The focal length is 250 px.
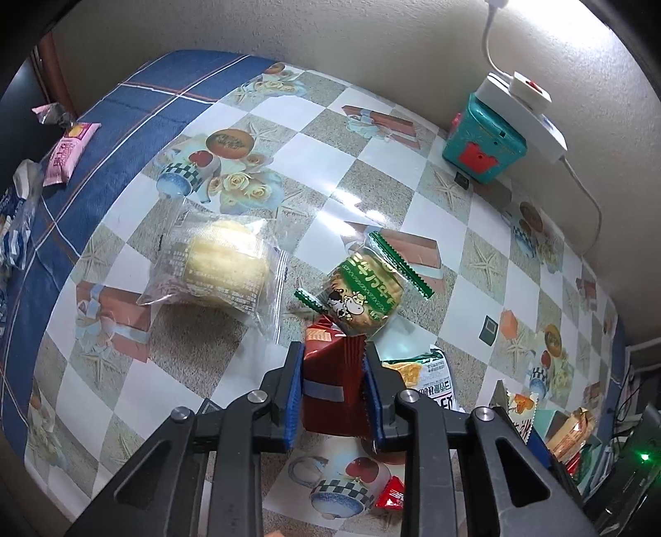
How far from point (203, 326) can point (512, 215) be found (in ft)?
1.181

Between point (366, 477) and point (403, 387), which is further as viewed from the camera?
point (366, 477)

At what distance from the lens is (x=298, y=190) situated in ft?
0.664

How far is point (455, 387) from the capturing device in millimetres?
180

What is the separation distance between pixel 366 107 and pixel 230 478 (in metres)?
0.346

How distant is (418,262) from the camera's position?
204 mm

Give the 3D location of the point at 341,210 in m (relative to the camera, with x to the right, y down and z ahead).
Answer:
(0.010, -0.061, 0.204)

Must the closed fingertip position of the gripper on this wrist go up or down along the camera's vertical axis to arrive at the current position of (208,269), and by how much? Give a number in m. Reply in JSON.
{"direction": "up", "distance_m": 0.043}

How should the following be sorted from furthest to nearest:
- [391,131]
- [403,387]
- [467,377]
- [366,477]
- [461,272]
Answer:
[391,131] → [461,272] → [467,377] → [366,477] → [403,387]

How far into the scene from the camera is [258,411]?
2.81 inches

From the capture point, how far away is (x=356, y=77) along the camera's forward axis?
0.854ft

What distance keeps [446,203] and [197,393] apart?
0.909ft

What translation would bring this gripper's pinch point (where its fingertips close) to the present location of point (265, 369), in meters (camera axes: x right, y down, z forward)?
(-0.042, 0.022, 0.029)

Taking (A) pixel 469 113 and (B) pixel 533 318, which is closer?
(A) pixel 469 113

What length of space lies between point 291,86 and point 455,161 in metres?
0.223

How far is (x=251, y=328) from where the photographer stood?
0.543 feet

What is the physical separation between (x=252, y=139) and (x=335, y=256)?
0.145 meters

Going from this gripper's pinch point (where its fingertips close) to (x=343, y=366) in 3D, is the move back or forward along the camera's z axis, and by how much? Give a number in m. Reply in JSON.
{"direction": "back", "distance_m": 0.036}

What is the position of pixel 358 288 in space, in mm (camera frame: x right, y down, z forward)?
(19, 3, 162)

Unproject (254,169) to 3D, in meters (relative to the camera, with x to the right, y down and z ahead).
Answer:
(-0.066, -0.101, 0.201)

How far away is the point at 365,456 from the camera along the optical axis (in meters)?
0.153

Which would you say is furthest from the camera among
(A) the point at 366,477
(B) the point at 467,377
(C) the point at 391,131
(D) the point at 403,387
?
(C) the point at 391,131

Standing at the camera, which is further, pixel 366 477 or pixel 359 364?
pixel 366 477

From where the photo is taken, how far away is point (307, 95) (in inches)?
9.72

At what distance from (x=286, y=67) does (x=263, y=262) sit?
0.312m

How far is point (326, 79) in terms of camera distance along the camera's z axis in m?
0.257

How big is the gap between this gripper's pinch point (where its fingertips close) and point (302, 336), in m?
0.044
